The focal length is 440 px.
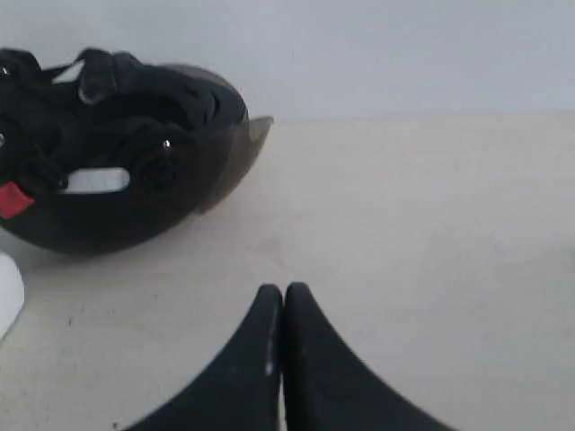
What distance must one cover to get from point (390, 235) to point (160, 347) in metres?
0.233

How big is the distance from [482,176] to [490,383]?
0.929 feet

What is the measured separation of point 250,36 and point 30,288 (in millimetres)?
411

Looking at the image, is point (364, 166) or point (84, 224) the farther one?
point (364, 166)

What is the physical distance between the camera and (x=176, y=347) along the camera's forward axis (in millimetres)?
335

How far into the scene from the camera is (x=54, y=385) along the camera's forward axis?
0.313 m

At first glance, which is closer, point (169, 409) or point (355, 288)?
point (169, 409)

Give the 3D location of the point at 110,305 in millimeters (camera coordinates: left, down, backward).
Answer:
(148, 92, -376)

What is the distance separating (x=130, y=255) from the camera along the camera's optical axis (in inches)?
16.97

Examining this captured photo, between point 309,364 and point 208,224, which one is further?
point 208,224

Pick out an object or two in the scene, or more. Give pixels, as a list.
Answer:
- helmet (118, 153)

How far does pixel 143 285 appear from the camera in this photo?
0.394 m

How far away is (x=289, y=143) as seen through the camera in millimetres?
624

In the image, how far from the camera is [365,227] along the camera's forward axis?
0.448 meters

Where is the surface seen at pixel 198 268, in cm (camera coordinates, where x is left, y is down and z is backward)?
(8.2, 6.6, -41.0)

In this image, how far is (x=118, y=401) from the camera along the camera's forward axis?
0.984 feet

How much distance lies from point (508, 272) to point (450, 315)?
0.078 meters

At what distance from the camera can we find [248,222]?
0.467 metres
